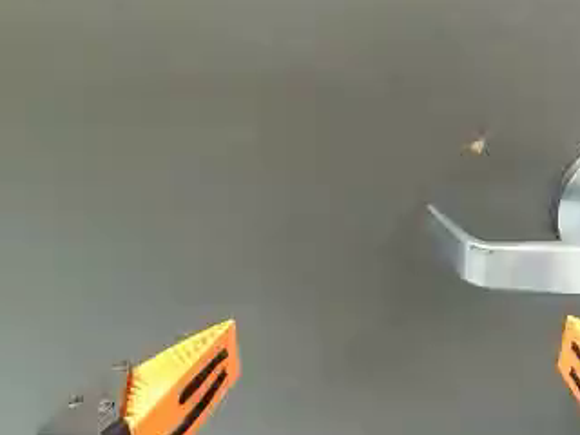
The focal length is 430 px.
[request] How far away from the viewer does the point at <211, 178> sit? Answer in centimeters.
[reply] Approx. 26.9 cm
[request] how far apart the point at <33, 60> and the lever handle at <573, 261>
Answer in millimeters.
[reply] Approx. 290 mm
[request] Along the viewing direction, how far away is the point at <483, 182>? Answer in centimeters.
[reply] Approx. 22.8 cm
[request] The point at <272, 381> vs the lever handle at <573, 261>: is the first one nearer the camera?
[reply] Nope
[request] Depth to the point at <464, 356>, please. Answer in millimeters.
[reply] Approx. 286 mm
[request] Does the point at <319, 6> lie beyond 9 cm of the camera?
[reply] Yep
